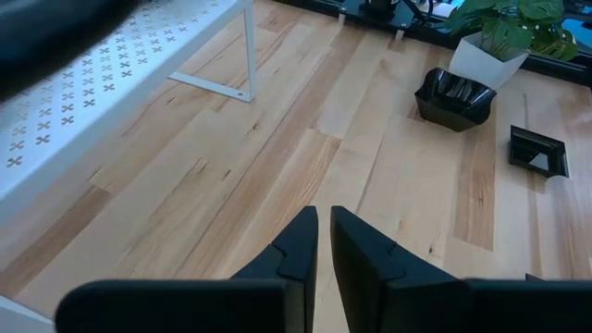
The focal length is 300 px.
I need the approach-axis distance from the fingertips to the small square black plate located at x=537, y=152. Use centimeters. No need to be exact. Use a full sentence. -> The approach depth from the fingertips to the small square black plate located at x=537, y=152 is about 25 centimeters.
How far left or right of the fingertips is the small square black plate located at x=537, y=152 (centimeters)? No need to be exact. Use a full sentence. -> Centering the tool tip on the small square black plate located at x=537, y=152 calls for a sideways translation of 28 centimeters to the right.
how much to move the arm left or right and up or down so it lines up with the potted green plant located at x=514, y=28
Use centimeters. No need to be exact. Use a full sentence. -> You point straight at the potted green plant located at x=514, y=28 after moving 24 centimeters to the right and 9 centimeters up.
how much further forward from the gripper tips to the potted green plant located at x=514, y=28
Use centimeters. No need to be exact. Use a full sentence. -> To be level with the potted green plant located at x=514, y=28, the gripper must still advance 29 centimeters.
